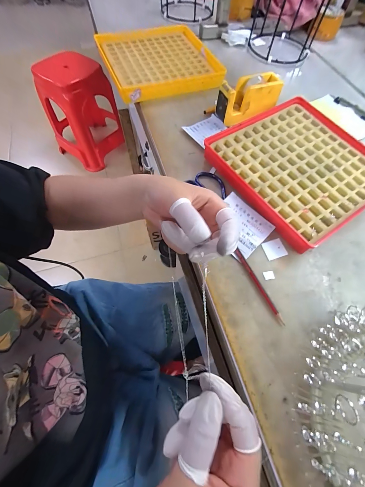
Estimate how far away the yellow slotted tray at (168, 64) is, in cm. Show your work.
Edges: (108, 72), (217, 59)
Real span: about 28.7 cm
Apparent span = sqrt((217 - 108)^2 + (72 - 59)^2) = 110 px
Focal length: about 210 px
Distance from the camera = focal length * real span / apparent span = 210 * 28.7 / 110 = 54.8 cm
